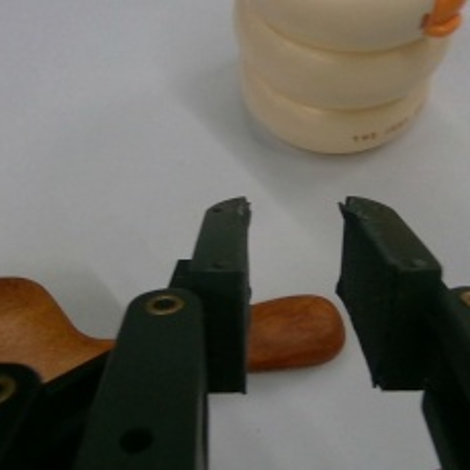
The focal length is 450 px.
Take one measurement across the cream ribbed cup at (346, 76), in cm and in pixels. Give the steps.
Physical size ~ 9.2 cm
Edge pixels: (242, 76), (432, 76)
Size in pixels = 432 - 242 = 190 px
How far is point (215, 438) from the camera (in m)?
0.18
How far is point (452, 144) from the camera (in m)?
0.24
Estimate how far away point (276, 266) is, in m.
0.21
